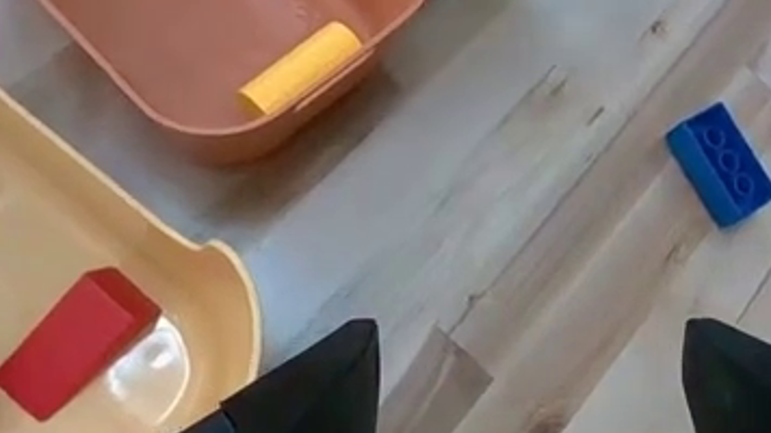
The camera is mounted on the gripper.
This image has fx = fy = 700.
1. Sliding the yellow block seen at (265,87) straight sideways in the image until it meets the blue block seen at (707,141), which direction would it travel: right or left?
right
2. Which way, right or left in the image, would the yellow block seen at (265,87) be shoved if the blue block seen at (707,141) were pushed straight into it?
left
